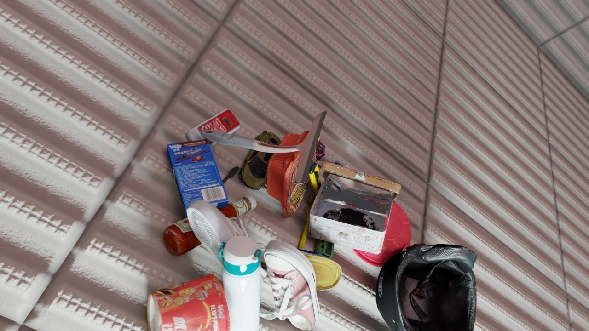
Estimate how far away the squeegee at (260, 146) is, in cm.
87.2
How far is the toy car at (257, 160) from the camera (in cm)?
98.2
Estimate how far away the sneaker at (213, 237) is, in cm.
79.1
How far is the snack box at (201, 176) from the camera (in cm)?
84.2
